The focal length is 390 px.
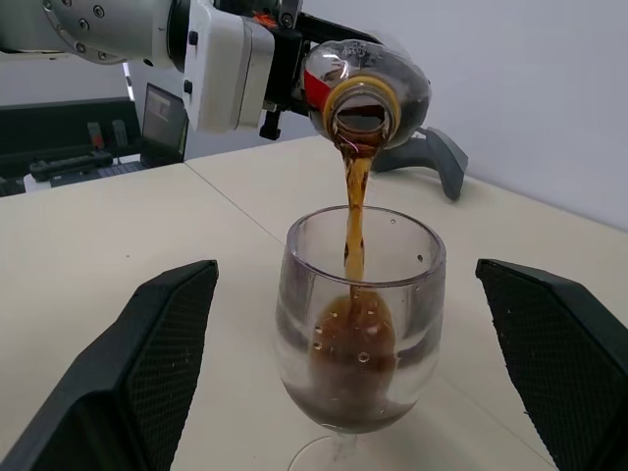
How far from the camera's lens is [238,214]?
1.757ft

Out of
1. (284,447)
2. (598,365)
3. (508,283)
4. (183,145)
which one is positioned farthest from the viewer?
(183,145)

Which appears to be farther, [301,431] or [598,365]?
[301,431]

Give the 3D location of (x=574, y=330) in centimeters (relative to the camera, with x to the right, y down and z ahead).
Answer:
(4.6, 1.6, 6.7)

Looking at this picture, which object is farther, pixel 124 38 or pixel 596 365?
pixel 124 38

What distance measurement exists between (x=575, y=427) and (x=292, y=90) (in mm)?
183

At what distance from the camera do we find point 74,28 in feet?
0.694

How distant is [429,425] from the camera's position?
0.875 feet

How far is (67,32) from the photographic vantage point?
21.4 cm

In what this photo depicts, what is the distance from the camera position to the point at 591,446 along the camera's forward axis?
2.49 inches

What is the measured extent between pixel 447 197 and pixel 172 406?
58.0 centimetres

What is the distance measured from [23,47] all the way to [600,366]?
0.985 ft

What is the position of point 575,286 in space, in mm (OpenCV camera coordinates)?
(52, 9, 74)

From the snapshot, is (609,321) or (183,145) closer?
(609,321)

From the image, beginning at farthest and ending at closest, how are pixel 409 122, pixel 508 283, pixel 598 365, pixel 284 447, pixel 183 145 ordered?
pixel 183 145
pixel 284 447
pixel 409 122
pixel 508 283
pixel 598 365

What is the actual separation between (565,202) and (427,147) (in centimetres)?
22.2

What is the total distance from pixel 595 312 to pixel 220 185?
1.937 feet

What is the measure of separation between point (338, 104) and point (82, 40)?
0.166 meters

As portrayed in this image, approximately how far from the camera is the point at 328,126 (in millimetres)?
161

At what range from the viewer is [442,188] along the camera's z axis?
62.0 cm

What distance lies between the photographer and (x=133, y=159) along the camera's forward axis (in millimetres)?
1001

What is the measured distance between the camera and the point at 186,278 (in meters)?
0.082

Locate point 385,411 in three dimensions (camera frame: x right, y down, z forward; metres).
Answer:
(0.029, 0.068, 0.151)
